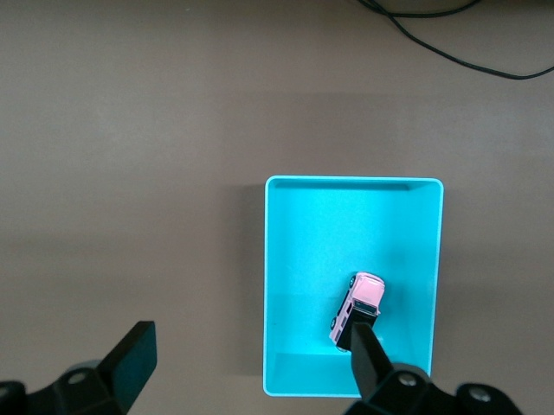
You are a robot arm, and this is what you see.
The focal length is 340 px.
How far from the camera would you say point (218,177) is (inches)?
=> Roughly 21.8in from the viewpoint.
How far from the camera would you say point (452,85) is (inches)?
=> Roughly 21.1in from the viewpoint.
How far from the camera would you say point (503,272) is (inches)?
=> Roughly 22.3in from the viewpoint.
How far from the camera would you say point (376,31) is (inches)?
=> Roughly 20.8in from the viewpoint.
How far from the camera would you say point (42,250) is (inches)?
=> Roughly 22.4in from the viewpoint.
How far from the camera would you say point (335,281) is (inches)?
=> Roughly 22.5in from the viewpoint.
